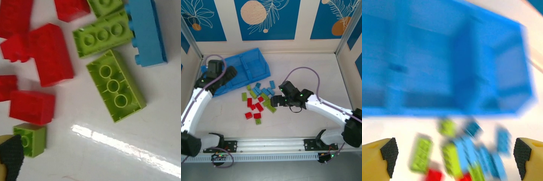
Input: how far is the upturned yellow-green brick at (115, 85) in front of gripper along the direction its pointing
Use centimeters. Format: JSON
Output: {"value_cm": 11.4}
Input: How far to the left or right of where the gripper is pointing is the upturned yellow-green brick at (115, 85)? Use centimeters. Format: JSON Count right as positive.
Output: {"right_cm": -0.2}
